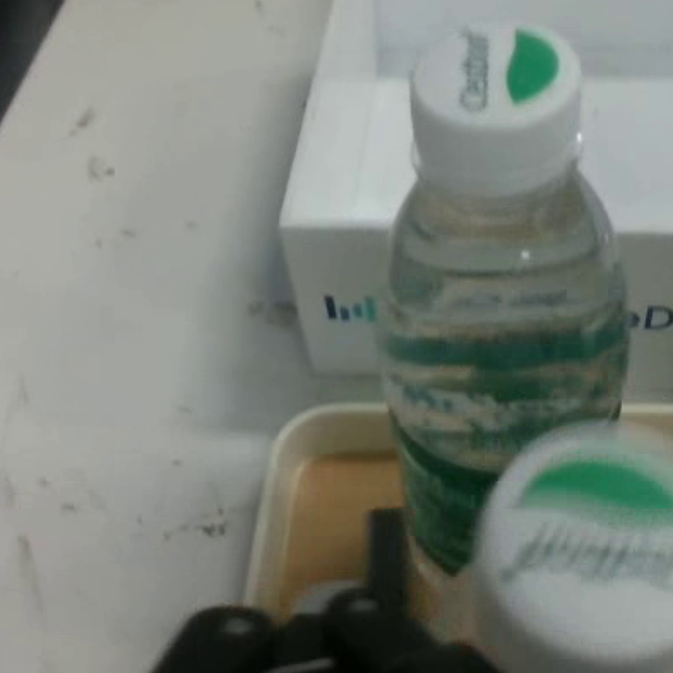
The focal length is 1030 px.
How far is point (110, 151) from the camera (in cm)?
47.2
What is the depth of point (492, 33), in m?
0.198
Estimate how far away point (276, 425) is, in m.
0.370
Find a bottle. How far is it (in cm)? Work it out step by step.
Position in the image: (500, 310)
Edges: (379, 311), (624, 285)
Span in the image = √((624 − 379)² + (311 − 285)²) = 246 px
Physical span ≈ 5.4 cm
Distance = focal length × physical span / span in the image = 1030 × 5.4 / 246 = 22.6 cm
